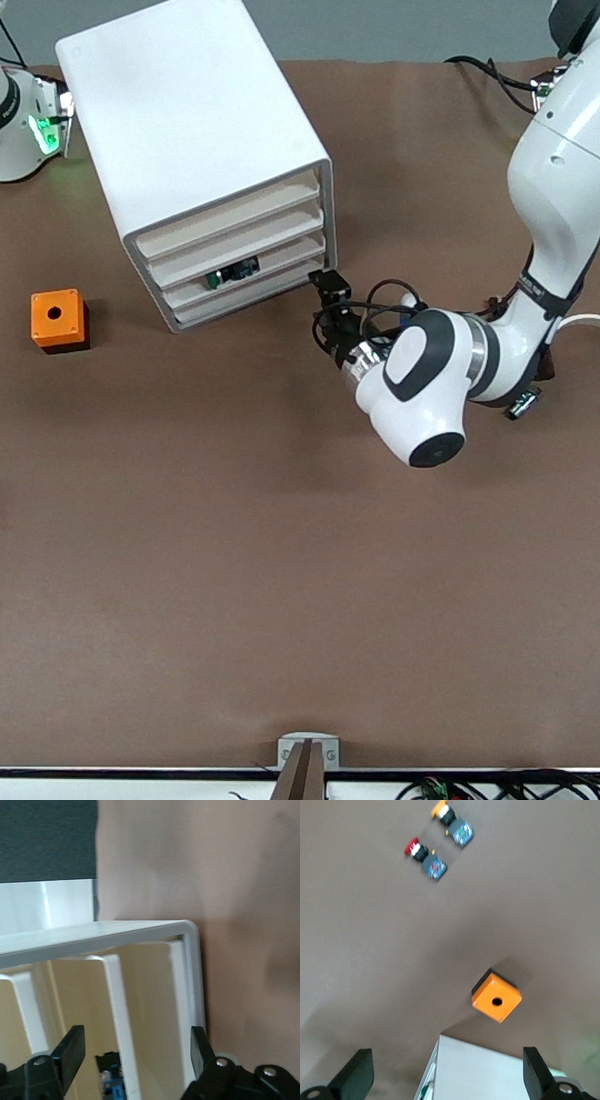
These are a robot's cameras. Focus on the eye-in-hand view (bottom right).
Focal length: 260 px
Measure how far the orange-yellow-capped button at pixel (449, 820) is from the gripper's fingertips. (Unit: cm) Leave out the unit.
41.0

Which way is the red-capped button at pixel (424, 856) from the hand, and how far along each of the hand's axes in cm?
5.9 to the left; 21.1 up; 32.5 forward

